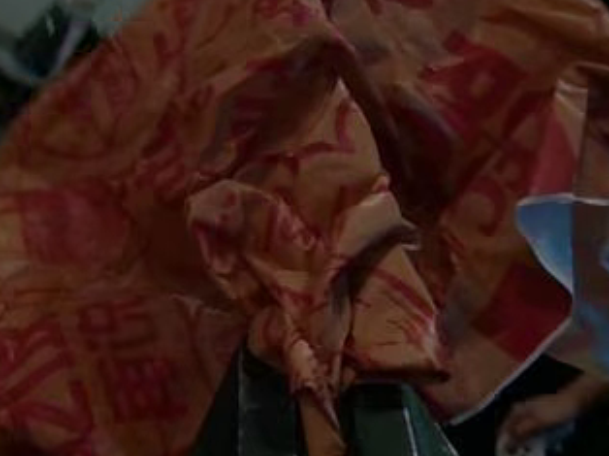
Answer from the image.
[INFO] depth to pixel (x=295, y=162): 4.4 inches
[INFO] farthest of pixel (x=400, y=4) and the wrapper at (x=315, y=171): Pixel (x=400, y=4)
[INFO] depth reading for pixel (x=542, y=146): 4.9 inches
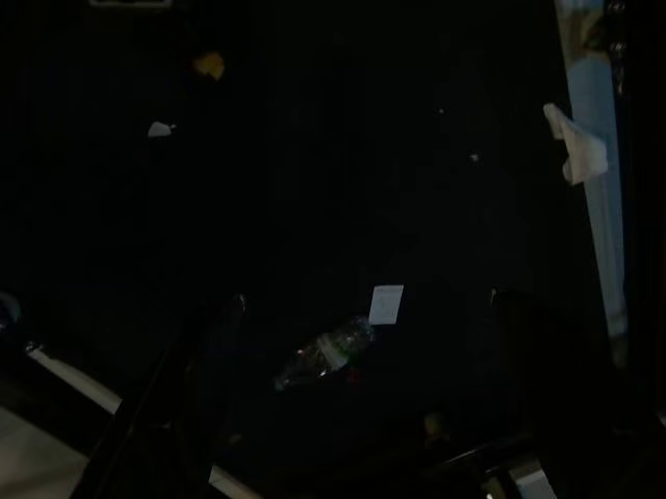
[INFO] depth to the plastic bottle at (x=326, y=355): 27.0 inches
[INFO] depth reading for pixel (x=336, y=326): 26.1 inches
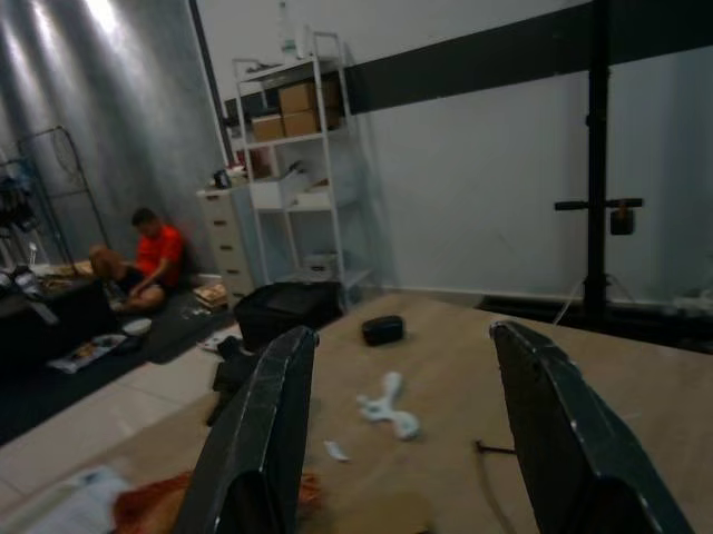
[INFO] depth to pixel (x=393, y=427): 17.5 inches
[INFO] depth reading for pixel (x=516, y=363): 3.7 inches
